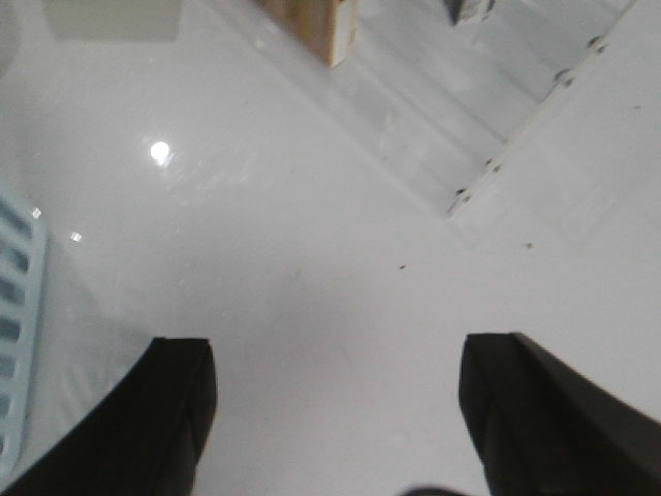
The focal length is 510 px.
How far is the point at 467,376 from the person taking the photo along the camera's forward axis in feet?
0.349

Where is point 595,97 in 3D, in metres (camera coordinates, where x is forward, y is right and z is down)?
(0.394, 0.206, -0.106)

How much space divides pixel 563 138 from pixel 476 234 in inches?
4.12

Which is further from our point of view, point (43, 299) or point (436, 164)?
point (436, 164)

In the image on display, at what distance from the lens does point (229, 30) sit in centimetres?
40.2

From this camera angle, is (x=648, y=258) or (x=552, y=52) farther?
(x=552, y=52)

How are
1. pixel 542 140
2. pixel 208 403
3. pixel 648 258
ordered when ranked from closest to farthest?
pixel 208 403 → pixel 648 258 → pixel 542 140

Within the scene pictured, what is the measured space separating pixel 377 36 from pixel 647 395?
313 mm

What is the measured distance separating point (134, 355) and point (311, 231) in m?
0.137

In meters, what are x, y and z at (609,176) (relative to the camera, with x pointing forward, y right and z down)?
(0.372, 0.205, -0.043)

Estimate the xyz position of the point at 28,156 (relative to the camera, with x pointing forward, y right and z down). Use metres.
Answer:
(0.360, -0.209, -0.056)

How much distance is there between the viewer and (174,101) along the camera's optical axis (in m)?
0.380

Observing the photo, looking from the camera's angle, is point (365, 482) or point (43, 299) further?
point (43, 299)

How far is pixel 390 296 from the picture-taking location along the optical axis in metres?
0.335

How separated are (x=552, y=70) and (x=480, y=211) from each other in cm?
13.7

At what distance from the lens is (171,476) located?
0.080 metres

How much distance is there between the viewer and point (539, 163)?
0.372m

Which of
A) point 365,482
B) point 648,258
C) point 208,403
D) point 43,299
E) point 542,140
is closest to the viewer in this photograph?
point 208,403

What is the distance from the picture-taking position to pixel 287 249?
343mm

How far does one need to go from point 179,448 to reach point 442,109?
0.344 metres

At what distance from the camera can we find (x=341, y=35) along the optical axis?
358mm

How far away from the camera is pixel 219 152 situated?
0.367 m

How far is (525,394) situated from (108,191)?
328 mm
